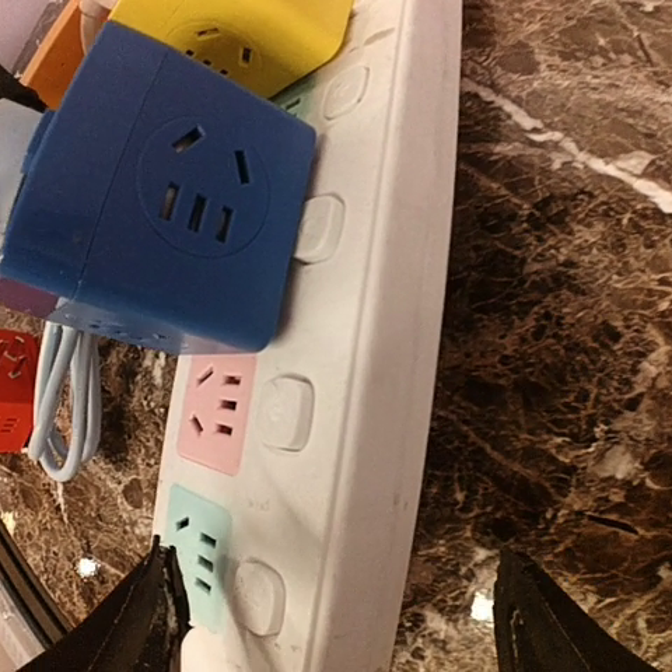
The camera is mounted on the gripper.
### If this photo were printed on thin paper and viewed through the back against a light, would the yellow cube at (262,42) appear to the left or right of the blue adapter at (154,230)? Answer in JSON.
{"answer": "left"}

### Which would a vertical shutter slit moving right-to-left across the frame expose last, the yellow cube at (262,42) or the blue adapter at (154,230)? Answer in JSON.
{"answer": "the blue adapter"}

